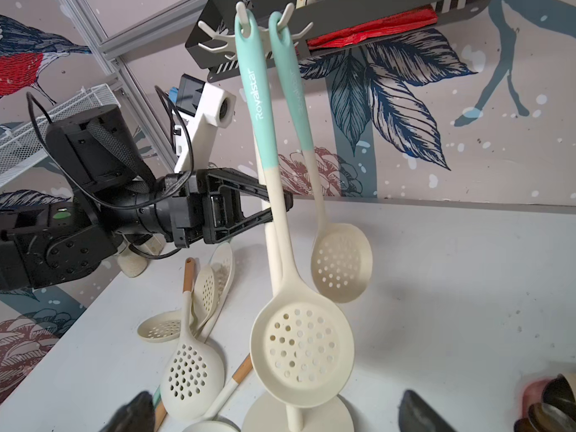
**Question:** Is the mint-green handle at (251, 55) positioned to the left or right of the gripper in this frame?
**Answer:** Left.

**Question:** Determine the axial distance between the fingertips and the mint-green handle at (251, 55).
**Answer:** 18.0 centimeters.

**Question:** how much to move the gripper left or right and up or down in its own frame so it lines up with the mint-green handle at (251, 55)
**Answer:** Left 1.8 centimeters, then up 11.1 centimeters.

